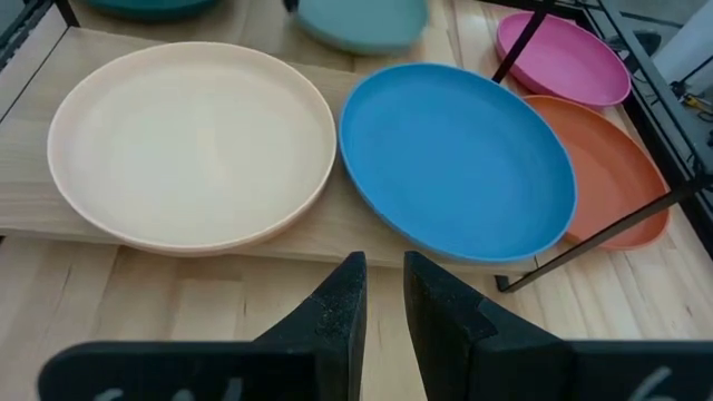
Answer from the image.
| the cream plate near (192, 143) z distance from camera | 270mm |
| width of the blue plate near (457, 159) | 193mm |
